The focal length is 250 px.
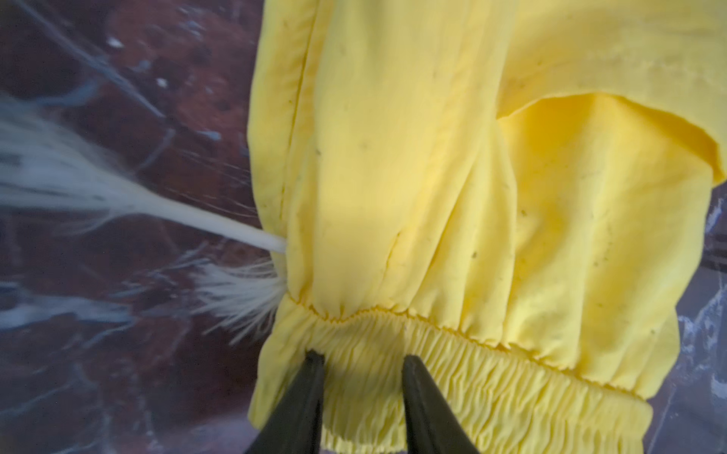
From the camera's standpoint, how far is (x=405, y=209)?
0.311 feet

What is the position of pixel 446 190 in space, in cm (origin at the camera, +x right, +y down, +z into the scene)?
(3.3, -1.3, 9.8)

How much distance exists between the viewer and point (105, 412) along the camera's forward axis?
3.45 inches

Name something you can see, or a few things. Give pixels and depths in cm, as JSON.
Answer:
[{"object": "waistband", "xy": [492, 366], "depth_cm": 10.4}, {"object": "frayed whitish drawstring", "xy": [220, 230], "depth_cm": 9.5}]

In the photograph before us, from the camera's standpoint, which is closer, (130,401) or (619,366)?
(130,401)

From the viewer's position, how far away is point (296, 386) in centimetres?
7.8

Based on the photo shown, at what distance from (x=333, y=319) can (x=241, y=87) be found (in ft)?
0.288

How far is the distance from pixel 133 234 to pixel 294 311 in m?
0.060

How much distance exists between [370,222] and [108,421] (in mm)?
112

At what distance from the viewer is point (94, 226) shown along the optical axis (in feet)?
0.272

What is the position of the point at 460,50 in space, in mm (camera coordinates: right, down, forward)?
(34, -57, 88)

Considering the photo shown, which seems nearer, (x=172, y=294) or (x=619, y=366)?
(x=172, y=294)

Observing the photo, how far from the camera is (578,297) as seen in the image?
108mm

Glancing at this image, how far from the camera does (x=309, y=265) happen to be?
0.309 feet

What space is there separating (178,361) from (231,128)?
8.4 cm

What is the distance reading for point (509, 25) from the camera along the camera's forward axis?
0.090 m

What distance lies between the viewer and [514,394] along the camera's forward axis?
0.106 m
